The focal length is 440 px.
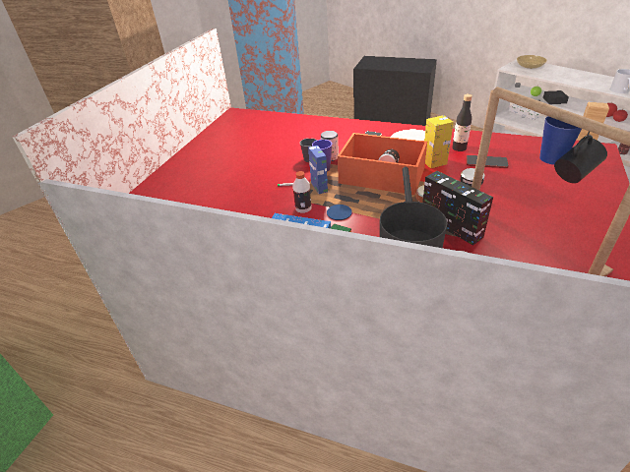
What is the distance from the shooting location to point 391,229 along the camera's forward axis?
4.730ft

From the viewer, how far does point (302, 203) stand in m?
1.548

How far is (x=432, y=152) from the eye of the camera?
5.608 feet

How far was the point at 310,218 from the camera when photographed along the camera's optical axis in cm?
148.5

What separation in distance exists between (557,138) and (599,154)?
113mm

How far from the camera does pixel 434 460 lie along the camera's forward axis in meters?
1.629

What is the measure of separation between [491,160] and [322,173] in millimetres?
705

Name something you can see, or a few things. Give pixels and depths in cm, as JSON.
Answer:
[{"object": "mug", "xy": [581, 159], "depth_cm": 110.1}, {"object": "cup", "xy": [557, 140], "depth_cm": 111.7}, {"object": "box", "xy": [438, 141], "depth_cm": 168.3}]

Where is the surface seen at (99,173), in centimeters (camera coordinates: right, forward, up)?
(-78.8, 159.6, 22.9)

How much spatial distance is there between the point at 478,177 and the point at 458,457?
0.995m

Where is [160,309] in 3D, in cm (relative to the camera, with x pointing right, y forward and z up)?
(-57.5, 162.5, -27.4)

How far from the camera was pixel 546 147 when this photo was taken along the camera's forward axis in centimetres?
115.1

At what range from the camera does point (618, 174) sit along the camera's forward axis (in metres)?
1.641

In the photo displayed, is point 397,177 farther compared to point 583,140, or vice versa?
point 397,177

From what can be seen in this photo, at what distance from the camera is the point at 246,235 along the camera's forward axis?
1.205m

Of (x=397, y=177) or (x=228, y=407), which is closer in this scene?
(x=397, y=177)

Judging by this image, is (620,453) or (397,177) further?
(397,177)

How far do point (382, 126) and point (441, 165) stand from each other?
1.423 ft
